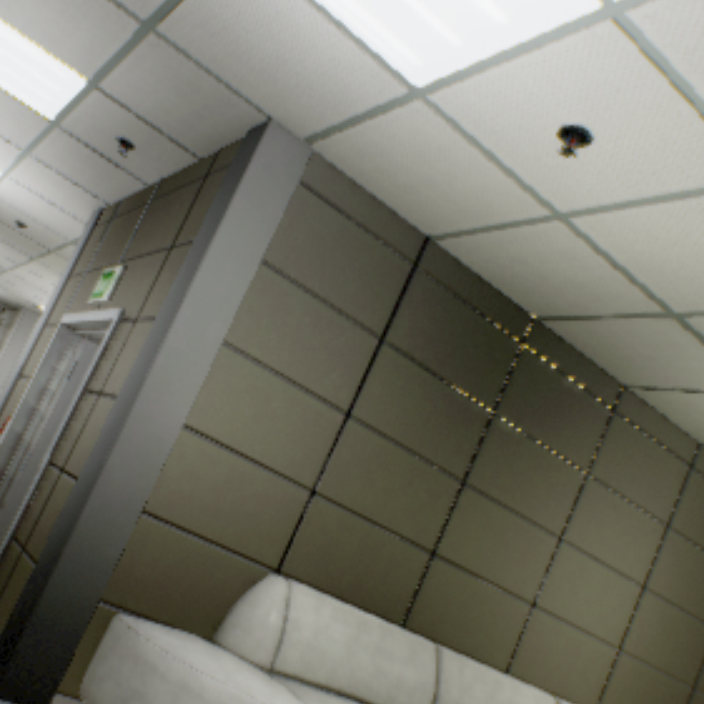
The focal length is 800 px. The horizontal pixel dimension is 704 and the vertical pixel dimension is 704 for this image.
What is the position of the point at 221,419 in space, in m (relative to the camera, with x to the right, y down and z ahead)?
(-0.73, 0.38, 4.27)

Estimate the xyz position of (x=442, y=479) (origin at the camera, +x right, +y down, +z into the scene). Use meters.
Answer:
(0.53, 0.83, 5.13)

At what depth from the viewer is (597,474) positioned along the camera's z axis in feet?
19.4

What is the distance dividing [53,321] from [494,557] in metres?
3.98

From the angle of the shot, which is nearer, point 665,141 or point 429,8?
point 429,8

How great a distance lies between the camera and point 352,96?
391cm

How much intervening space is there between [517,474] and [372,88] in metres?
2.82

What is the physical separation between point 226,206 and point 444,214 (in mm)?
1222

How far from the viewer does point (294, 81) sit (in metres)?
3.98

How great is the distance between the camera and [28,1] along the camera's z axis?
167 inches

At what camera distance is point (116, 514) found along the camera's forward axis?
3.91 m

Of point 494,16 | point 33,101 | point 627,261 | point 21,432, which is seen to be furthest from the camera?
point 21,432

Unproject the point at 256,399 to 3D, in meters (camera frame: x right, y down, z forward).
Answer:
(-0.55, 0.28, 4.39)

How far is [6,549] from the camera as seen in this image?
14.7 feet

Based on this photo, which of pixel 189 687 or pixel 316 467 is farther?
pixel 316 467

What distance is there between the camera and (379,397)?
4.85 m

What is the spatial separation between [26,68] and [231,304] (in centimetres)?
222

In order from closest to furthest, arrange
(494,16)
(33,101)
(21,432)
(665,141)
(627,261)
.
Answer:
(494,16) → (665,141) → (627,261) → (33,101) → (21,432)

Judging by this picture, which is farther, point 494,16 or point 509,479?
point 509,479

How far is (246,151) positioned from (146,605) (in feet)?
8.23

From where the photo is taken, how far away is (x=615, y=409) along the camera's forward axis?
600cm

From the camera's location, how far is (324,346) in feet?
15.2

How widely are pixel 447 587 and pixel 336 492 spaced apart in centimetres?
110
